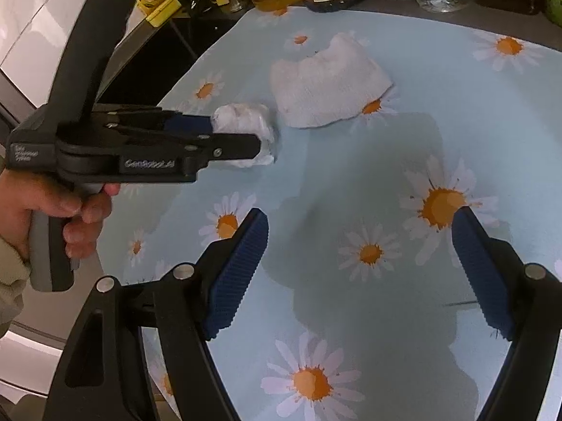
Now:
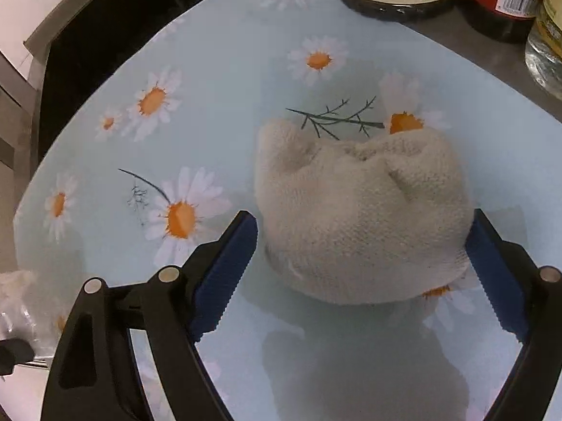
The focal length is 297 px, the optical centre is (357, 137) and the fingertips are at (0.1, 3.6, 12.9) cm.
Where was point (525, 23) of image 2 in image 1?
out of view
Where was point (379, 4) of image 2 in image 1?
[328, 2]
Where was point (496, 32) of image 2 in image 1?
out of view
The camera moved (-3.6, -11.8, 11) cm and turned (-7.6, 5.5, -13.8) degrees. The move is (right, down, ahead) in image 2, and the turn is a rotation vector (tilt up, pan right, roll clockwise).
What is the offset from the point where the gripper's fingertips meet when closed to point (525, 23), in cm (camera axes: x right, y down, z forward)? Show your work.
Match in image 1: out of view, so can't triangulate
Depth by eye ≈ 16.4 cm
Right of the camera ≈ 11.2 cm
Down from the camera ≈ -7.6 cm
Offset = (right, down, depth) - fingertips = (11.2, -7.6, 16.4) - (0.1, 3.6, 12.9) = (11.1, -11.2, 3.5) cm
Between the fingers? no
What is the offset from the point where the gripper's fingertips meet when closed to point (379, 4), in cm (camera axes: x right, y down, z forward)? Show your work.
Match in image 1: (328, 2)
Lens distortion: too large to triangulate
Depth by eye ≈ 18.9 cm
Right of the camera ≈ 1.5 cm
Down from the camera ≈ -9.2 cm
Offset = (right, down, depth) - fingertips = (1.5, -9.2, 18.9) - (0.1, 3.6, 12.9) = (1.4, -12.8, 6.0) cm
Between the fingers? no
